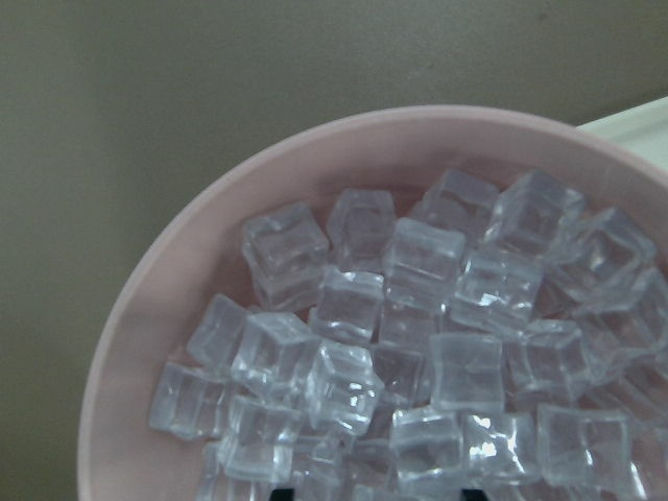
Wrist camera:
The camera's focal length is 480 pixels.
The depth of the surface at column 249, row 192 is 14.8 centimetres.
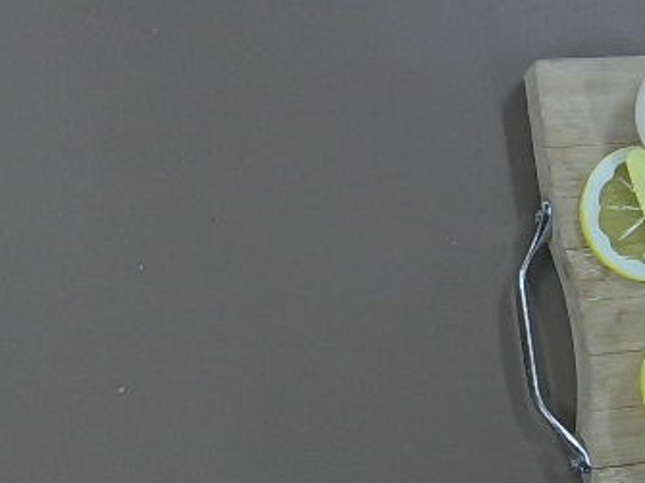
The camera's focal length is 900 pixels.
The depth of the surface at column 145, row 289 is 36.2 centimetres.
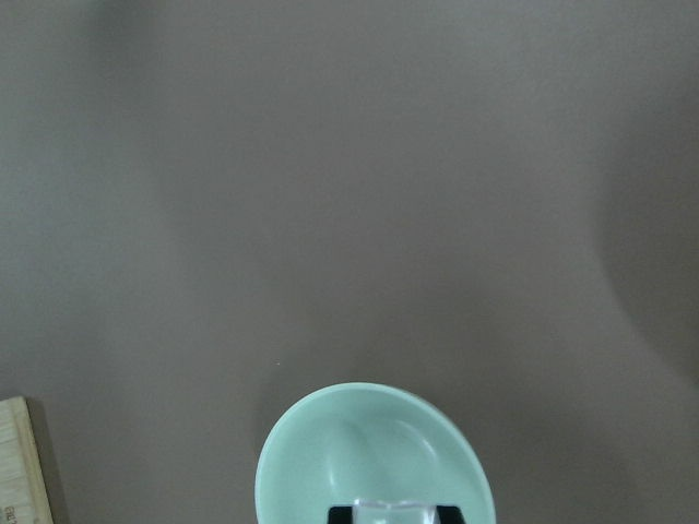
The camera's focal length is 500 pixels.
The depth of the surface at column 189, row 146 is 38.7 centimetres.
